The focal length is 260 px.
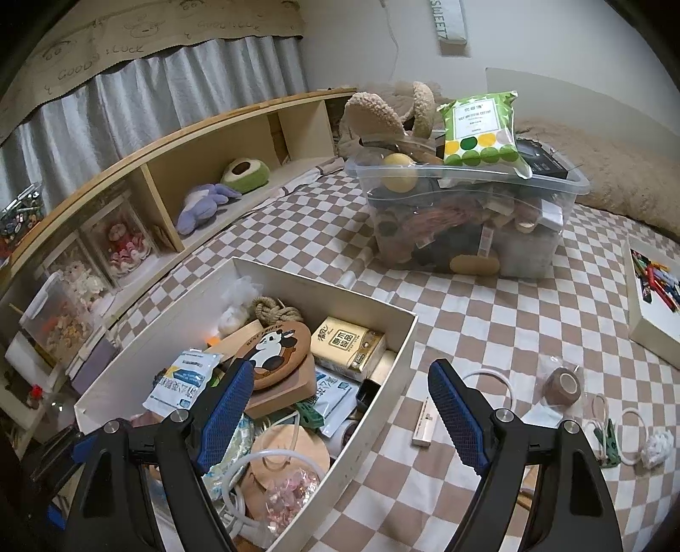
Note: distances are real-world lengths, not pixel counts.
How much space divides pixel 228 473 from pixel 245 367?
0.13 m

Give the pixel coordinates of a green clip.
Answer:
[608, 442]

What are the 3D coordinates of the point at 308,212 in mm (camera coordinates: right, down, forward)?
(-87, -207, 653)

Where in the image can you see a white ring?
(493,382)

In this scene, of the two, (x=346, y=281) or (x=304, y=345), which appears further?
(x=346, y=281)

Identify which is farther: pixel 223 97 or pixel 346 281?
pixel 223 97

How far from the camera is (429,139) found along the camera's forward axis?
31.4cm

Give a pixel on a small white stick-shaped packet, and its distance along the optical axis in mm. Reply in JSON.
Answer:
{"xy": [425, 425], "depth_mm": 229}

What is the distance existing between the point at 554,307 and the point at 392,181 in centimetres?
32.4

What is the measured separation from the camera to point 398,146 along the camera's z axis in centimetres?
33.1

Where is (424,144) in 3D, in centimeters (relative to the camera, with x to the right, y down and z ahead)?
(11.4, -20.6, 31.1)

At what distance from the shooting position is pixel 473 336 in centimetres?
32.0

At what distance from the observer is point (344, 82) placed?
3.176 ft

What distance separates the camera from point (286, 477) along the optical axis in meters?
0.15

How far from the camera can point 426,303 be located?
1.266 ft

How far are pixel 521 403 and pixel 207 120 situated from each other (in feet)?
2.69

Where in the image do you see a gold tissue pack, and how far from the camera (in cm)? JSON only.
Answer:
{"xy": [349, 342], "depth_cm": 26.1}

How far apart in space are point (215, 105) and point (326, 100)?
1.435 ft

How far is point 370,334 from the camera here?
0.871 feet

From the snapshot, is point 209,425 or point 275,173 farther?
point 275,173

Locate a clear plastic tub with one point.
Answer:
(468, 221)

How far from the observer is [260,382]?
215 mm

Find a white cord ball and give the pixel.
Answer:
(657, 446)
